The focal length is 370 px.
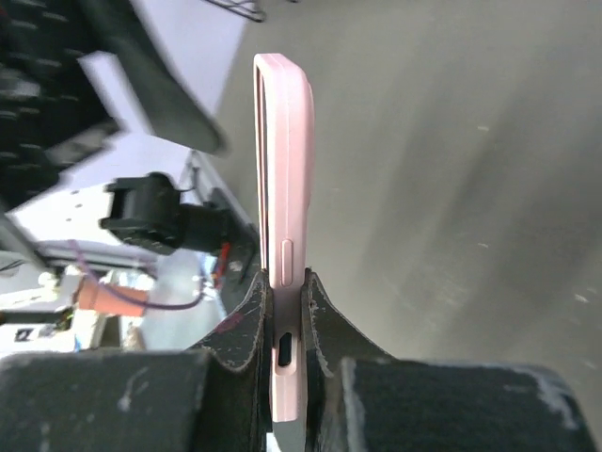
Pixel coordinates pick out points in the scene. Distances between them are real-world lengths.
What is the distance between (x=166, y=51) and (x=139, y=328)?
0.598m

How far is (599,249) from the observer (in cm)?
16.6

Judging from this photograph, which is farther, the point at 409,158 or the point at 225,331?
the point at 409,158

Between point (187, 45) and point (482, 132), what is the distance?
1.956ft

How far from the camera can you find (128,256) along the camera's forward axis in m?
0.804

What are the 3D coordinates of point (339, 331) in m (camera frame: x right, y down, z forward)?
(0.009, 0.024, 0.087)

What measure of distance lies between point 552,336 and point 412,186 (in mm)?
128

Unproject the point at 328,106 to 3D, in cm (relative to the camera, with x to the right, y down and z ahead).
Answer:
(2.8, -12.4, 37.3)

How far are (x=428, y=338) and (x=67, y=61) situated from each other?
0.853 ft

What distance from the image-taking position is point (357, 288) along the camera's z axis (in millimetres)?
292

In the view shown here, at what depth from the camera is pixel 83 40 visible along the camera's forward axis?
0.194 meters

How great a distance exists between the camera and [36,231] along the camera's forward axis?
43.2cm

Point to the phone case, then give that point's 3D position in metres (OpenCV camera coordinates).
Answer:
[282, 141], at (-0.005, -0.023, 0.099)

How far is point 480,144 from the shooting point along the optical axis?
226mm

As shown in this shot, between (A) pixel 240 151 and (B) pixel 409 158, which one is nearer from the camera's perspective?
(B) pixel 409 158

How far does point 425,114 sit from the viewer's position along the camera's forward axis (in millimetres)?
266

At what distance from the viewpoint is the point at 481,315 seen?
20.7 cm

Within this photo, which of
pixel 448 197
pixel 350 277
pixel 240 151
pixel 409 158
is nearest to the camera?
pixel 448 197
